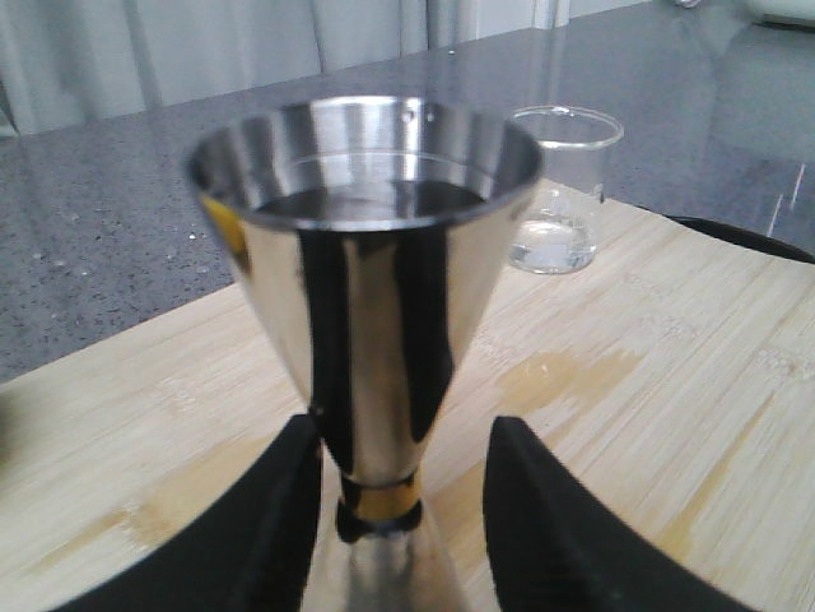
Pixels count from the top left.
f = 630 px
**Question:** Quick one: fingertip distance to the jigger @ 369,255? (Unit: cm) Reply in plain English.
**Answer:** The jigger @ 369,255 sits 6.3cm from the gripper's fingertips.

